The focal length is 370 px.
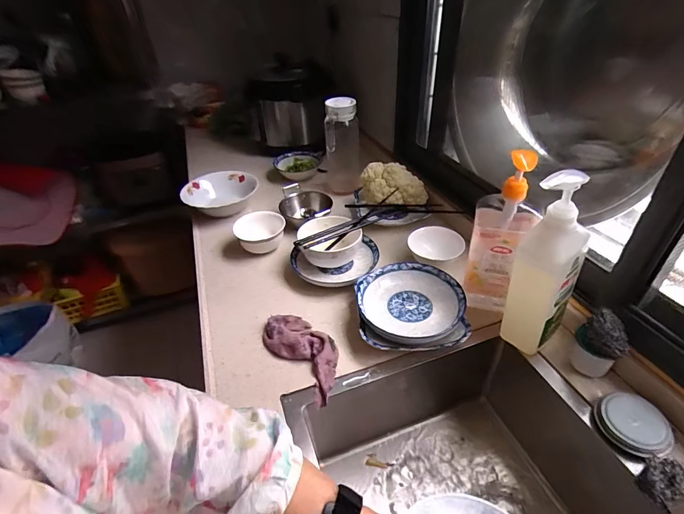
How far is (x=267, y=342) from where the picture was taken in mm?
620

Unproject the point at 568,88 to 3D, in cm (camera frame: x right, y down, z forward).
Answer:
(69.6, -51.8, 113.1)

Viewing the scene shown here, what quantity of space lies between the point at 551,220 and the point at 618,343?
0.194 meters

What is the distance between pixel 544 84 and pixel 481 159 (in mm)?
418

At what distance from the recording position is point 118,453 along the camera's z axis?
240 mm

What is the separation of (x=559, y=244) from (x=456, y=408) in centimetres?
39.9

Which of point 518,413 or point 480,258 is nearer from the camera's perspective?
point 480,258

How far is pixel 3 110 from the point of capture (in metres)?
1.232

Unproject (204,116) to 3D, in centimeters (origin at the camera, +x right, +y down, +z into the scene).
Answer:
(-52.7, -53.6, 140.8)

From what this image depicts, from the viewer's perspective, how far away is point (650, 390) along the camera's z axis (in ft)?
1.679

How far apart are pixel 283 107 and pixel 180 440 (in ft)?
3.336

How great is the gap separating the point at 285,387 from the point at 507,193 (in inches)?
17.33

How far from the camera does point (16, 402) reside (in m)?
0.200

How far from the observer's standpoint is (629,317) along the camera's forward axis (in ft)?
1.775

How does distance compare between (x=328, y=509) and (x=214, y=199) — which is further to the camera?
(x=214, y=199)

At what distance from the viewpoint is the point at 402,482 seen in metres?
0.624

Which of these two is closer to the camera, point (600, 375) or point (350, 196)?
point (600, 375)

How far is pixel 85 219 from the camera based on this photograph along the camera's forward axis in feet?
4.785

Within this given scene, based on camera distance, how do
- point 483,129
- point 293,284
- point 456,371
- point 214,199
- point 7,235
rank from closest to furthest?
point 456,371 → point 293,284 → point 483,129 → point 214,199 → point 7,235

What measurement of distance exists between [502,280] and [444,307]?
105 millimetres

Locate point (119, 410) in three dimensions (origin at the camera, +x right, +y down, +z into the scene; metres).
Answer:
(-0.150, 0.103, 0.249)

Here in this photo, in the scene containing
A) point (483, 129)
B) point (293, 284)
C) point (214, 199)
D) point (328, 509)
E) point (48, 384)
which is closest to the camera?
point (48, 384)

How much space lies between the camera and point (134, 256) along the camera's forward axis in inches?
59.23
